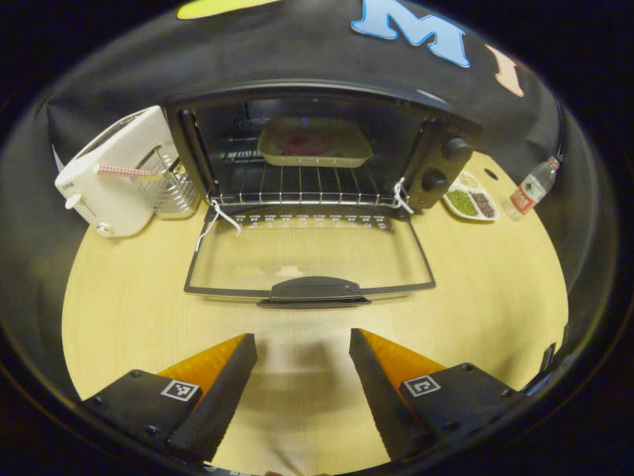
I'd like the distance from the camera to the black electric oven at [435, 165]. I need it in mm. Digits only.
221
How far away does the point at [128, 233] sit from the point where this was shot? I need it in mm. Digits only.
244
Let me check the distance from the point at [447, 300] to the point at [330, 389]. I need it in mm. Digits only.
195
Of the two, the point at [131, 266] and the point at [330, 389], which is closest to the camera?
point at [330, 389]
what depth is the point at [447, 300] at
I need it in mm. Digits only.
236
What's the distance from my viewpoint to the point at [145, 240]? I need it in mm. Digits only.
258
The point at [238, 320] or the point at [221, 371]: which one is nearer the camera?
point at [221, 371]
